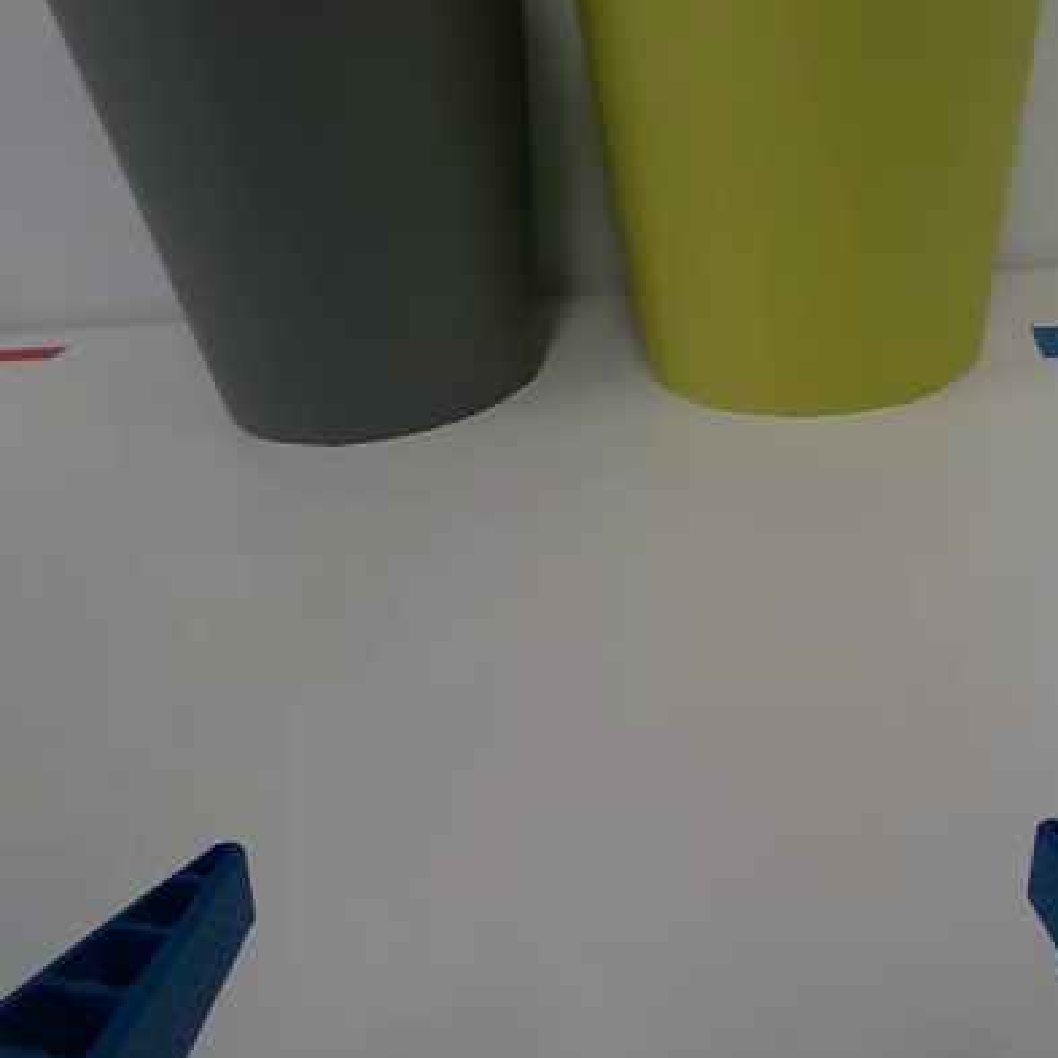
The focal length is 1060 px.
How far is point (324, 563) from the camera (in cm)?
38.1
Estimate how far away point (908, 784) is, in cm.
26.5
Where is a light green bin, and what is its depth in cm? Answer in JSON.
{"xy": [811, 71], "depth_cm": 36.3}
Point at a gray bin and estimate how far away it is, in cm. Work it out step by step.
Location: (335, 125)
Opposite edges: (111, 142), (530, 110)
Apparent size = √((530 − 111)² + (142 − 110)²) = 420 px
Actual size ≈ 16.8 cm
Distance = focal length × actual size / apparent size = 1060 × 16.8 / 420 = 42.4 cm
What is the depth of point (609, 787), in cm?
27.4
